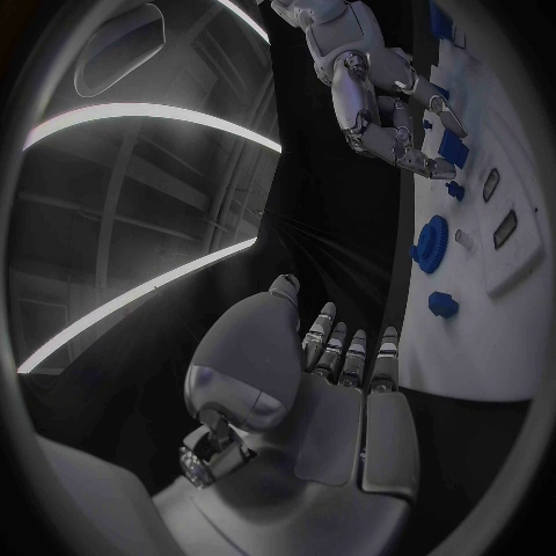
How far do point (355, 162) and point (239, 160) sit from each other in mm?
1811

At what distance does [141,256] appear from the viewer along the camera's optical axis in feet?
5.484

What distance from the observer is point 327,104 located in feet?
2.769

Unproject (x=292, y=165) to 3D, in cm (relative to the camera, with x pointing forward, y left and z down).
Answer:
(129.5, -10.4, -81.9)

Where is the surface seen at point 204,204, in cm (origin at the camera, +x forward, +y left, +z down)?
(212.9, 114.3, -89.1)

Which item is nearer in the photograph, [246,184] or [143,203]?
[143,203]

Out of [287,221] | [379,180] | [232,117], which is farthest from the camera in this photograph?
[232,117]

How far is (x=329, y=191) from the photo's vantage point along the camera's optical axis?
1.116m

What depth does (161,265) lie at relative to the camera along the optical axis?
1.967 meters

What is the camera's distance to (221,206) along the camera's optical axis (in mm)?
2261

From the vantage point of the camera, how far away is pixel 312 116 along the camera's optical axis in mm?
962

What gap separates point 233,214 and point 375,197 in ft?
8.227

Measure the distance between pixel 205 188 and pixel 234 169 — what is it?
0.510 meters

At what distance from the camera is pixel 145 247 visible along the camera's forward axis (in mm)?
1679

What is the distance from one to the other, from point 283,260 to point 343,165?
0.763m

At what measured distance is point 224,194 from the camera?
218.1 cm

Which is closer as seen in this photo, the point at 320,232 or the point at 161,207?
the point at 320,232

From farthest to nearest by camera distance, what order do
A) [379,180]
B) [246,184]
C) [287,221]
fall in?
1. [246,184]
2. [287,221]
3. [379,180]

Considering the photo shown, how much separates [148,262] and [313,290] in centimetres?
221.5

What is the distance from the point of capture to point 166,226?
1821 millimetres

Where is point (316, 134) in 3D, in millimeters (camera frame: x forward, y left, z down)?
(1051, -285, -914)

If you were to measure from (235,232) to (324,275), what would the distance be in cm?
240.5

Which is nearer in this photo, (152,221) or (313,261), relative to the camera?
(313,261)
